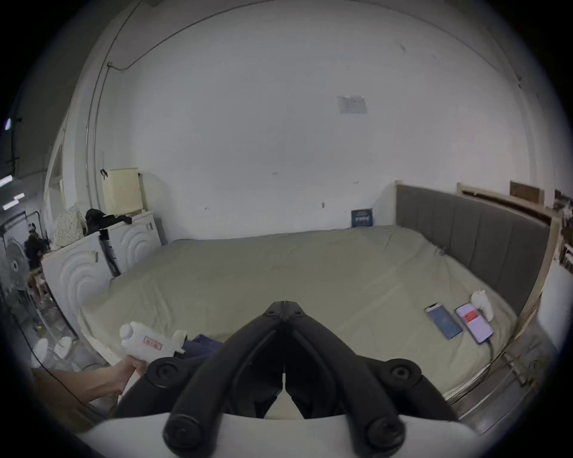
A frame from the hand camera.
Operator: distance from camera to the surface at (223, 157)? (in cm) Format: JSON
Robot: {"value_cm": 124}
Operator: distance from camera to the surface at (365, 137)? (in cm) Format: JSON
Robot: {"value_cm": 109}
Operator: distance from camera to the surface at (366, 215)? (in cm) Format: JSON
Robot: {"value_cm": 126}
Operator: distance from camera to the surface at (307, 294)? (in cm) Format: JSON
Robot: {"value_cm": 57}
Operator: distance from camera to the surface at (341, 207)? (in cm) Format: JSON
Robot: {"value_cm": 127}
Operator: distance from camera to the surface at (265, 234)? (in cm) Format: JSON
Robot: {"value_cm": 139}
